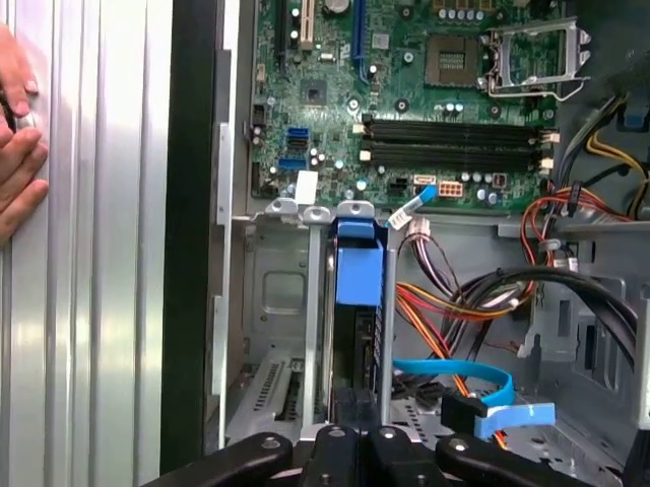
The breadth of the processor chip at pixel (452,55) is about 0.040 m.
